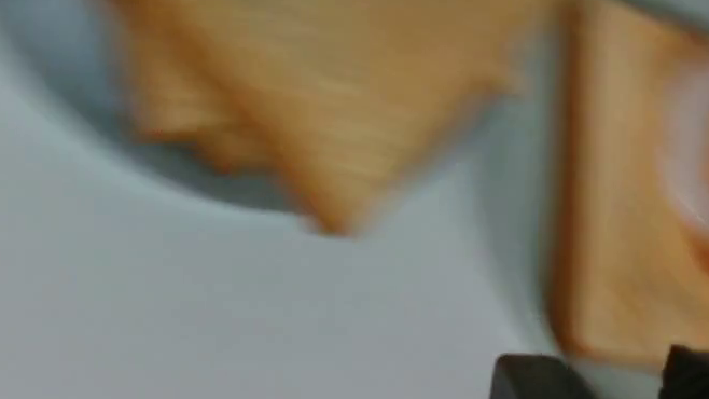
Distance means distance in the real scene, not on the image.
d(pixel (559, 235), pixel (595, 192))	1.8 cm
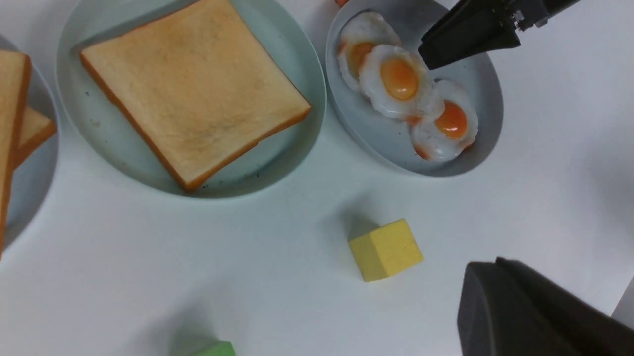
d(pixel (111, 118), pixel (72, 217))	7.0 cm
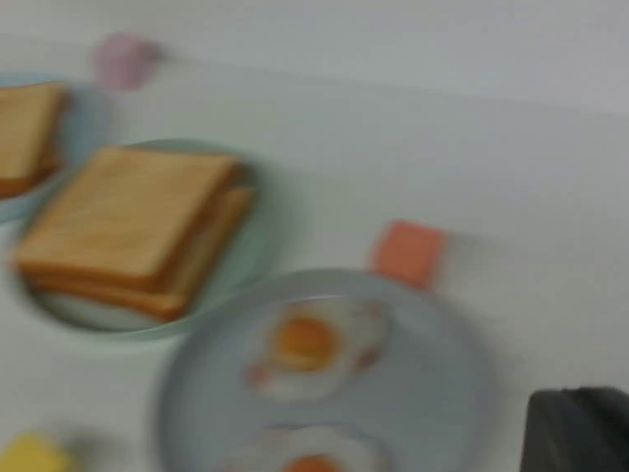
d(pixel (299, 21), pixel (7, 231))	28.8 cm
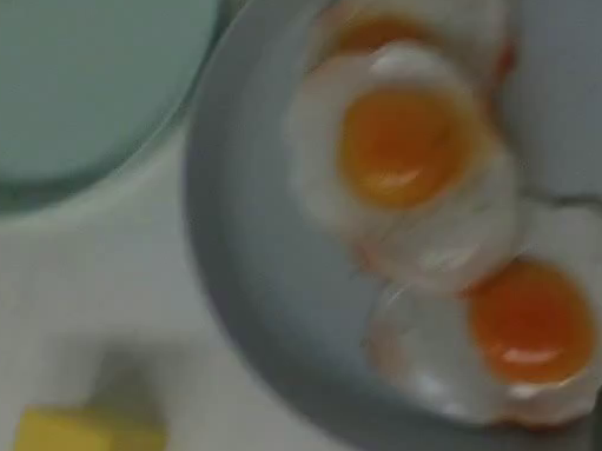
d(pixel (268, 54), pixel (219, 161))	4.0 cm
